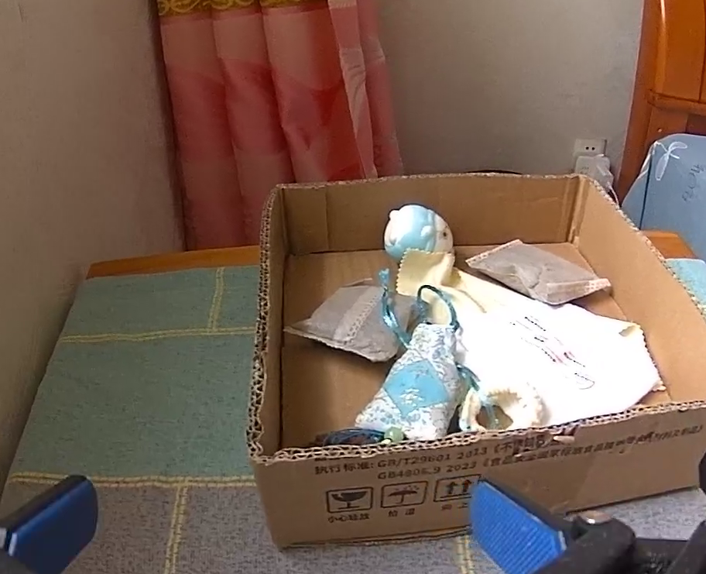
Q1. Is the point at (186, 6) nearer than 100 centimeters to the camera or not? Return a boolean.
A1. True

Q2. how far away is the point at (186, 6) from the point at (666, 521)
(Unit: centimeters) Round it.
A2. Approx. 75 centimeters

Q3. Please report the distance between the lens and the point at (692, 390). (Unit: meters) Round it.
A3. Approx. 0.29 meters

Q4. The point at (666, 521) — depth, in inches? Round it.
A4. Approx. 10 inches

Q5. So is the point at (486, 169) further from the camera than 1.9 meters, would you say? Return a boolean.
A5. False

